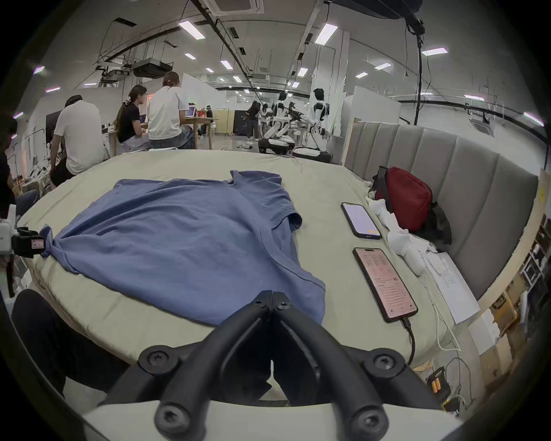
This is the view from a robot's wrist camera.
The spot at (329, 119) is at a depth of 2.93 m.
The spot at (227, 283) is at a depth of 0.21 m.
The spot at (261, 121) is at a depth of 5.49 m.
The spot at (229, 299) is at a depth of 0.18 m.
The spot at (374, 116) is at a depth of 2.21 m.
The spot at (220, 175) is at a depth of 0.57 m.
